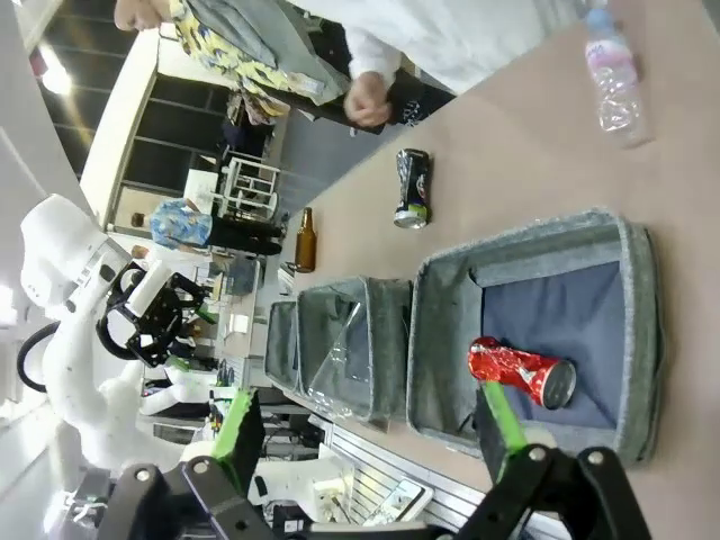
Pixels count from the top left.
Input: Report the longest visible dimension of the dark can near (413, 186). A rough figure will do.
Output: about 0.13 metres
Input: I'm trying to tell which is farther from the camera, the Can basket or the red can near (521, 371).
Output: the red can
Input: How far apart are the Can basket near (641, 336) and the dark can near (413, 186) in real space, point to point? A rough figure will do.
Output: about 0.45 metres
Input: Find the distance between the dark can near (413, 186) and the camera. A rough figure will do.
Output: about 0.65 metres
